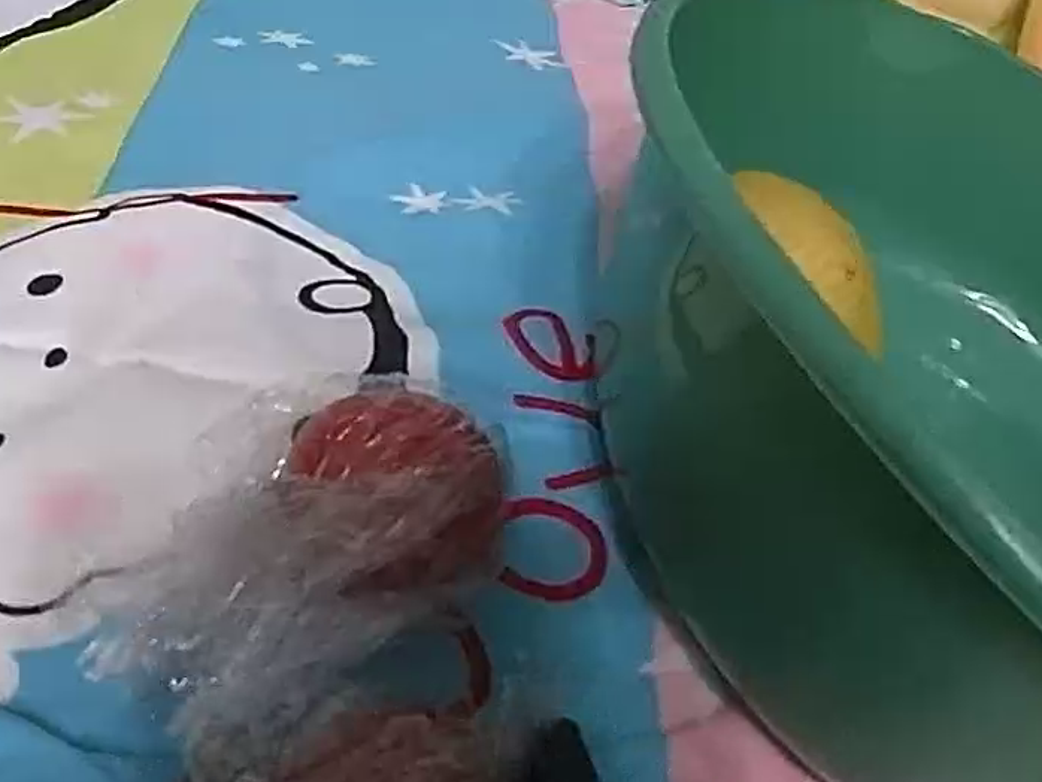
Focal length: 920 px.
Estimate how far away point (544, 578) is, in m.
0.155
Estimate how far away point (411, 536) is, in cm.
12.4
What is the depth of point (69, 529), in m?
0.140
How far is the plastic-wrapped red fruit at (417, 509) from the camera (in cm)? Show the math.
Real span ≈ 3.2 cm
Edges: (354, 395), (458, 583)
Apparent span = sqrt((458 - 354)^2 + (583 - 395)^2) = 215 px
Distance = focal length * real span / apparent span = 920 * 3.2 / 215 = 13.7 cm
